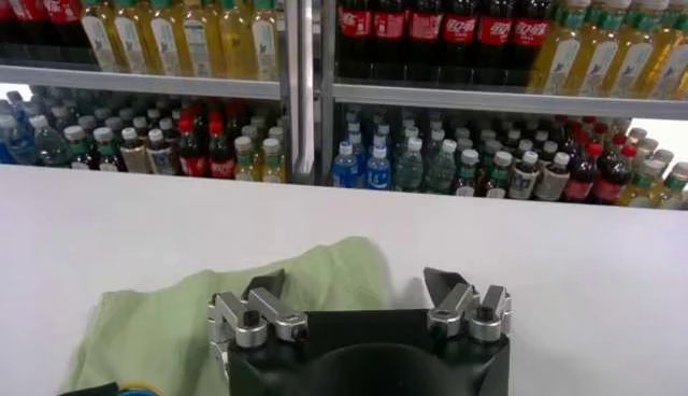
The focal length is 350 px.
<question>Estimate the real-world distance between the surface at (159,267) and the surface at (357,251). I need it in metres. Roughly is fine.</question>
<answer>0.13 meters</answer>
<question>Now determine: the surface at (598,207) or the surface at (40,135), which is farther from the camera?</question>
<answer>The surface at (40,135)</answer>
<question>Checking: how far is the surface at (357,251) from my camera right now, in metres? Roughly is fine.</question>
<answer>0.23 meters</answer>
